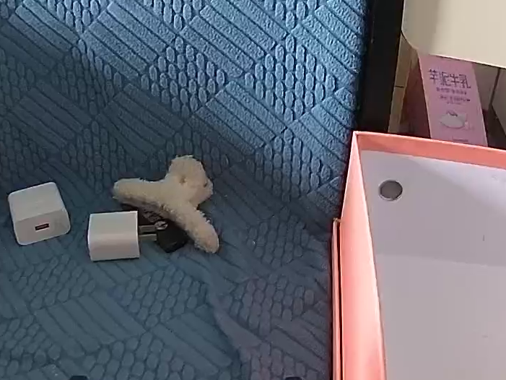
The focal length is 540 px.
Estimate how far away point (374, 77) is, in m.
0.334
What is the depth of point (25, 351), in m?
0.346
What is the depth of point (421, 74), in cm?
104.2
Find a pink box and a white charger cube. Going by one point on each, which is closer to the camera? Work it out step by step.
Pink box: at (442, 102), depth ≈ 102.5 cm
White charger cube: at (37, 209), depth ≈ 42.4 cm
Comparison: 42.4 < 102.5
Answer: white charger cube
